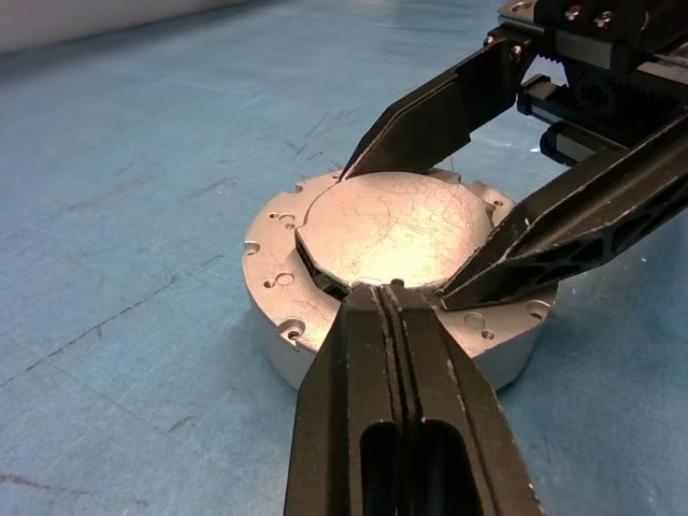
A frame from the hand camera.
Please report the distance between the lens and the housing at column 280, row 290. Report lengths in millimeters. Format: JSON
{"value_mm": 121}
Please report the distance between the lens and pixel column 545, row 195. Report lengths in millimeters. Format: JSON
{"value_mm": 106}
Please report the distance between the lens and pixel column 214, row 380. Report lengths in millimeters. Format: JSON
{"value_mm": 137}
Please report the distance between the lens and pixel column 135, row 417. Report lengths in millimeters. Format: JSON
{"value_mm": 127}
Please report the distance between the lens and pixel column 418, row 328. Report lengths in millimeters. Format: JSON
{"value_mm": 77}
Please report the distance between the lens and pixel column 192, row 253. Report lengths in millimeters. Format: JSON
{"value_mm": 188}
